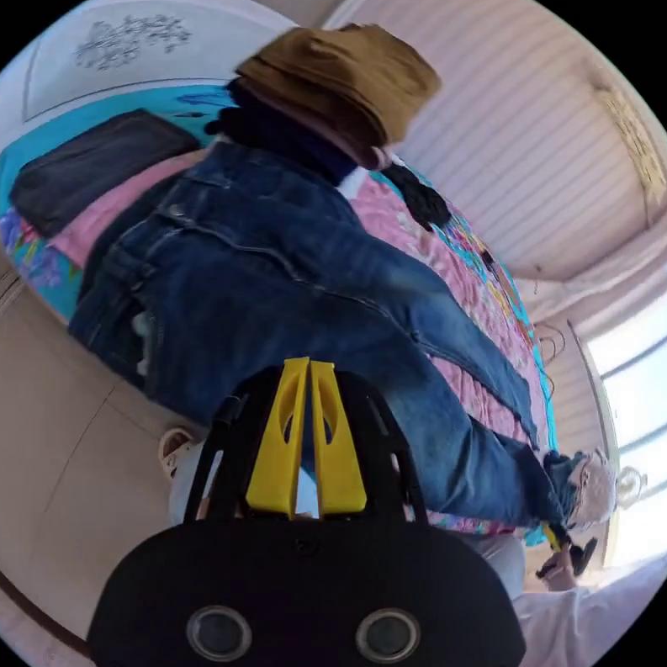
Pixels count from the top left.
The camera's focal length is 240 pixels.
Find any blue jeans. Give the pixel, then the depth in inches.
x=285, y=284, 9.8 inches
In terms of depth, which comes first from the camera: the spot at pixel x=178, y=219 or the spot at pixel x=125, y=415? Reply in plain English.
Out of the spot at pixel x=178, y=219 and the spot at pixel x=125, y=415, closest to the camera is the spot at pixel x=178, y=219.
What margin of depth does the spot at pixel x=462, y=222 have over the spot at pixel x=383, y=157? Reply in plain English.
The camera's distance to the spot at pixel x=462, y=222 is greater than its distance to the spot at pixel x=383, y=157 by 40.6 inches.
